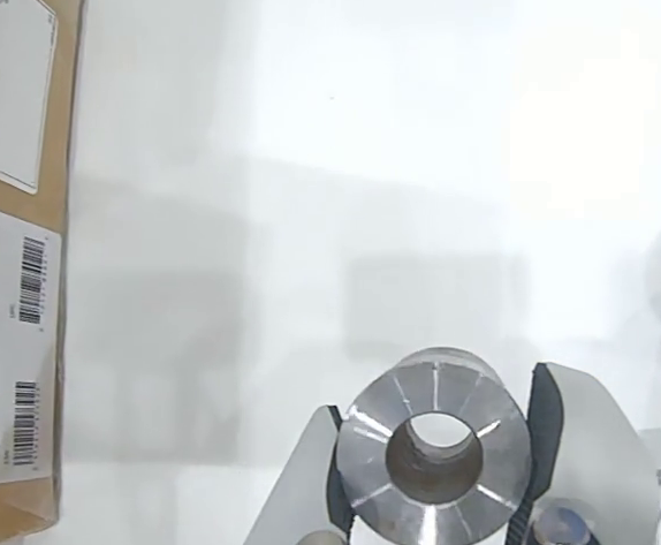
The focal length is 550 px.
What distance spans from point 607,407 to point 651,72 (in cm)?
15.1

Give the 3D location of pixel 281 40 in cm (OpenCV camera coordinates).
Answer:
(-2.0, -8.9, 24.7)

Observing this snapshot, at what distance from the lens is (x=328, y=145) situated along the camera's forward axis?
0.762ft

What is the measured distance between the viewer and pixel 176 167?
25.5 centimetres

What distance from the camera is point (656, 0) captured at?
19.6cm

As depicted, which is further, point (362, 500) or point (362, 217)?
point (362, 217)

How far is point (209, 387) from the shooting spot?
23.3 cm

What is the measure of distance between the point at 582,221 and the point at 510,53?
0.225ft

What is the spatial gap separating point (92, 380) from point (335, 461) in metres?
0.18

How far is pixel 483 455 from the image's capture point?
94 millimetres

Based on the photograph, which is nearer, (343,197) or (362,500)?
(362,500)

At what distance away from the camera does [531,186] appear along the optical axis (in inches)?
7.91

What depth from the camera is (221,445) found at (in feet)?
0.75

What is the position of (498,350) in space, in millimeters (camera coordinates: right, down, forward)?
(58, 29, 195)

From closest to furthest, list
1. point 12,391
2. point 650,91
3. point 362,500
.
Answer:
point 362,500, point 650,91, point 12,391

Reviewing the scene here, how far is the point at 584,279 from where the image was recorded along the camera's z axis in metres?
0.19

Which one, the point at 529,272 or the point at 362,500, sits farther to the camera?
the point at 529,272

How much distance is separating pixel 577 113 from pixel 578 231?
4.3 centimetres

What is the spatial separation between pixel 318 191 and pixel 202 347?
7.7cm

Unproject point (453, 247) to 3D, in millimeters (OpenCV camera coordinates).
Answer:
(43, -8, 208)

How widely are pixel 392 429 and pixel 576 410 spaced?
3.4cm

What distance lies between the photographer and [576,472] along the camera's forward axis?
0.273 feet

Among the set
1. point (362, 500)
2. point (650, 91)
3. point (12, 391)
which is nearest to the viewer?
point (362, 500)
